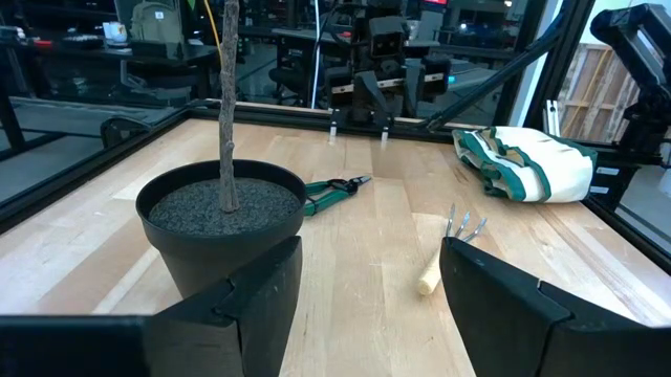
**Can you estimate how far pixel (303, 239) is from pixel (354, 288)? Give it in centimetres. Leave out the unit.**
9.3

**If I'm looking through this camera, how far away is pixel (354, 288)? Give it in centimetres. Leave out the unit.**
32.4

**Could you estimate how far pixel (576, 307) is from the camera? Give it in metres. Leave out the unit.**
0.063

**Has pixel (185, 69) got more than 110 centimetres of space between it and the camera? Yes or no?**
Yes.

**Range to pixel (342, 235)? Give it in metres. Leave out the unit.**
0.401

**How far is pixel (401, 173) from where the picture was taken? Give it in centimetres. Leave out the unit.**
57.6

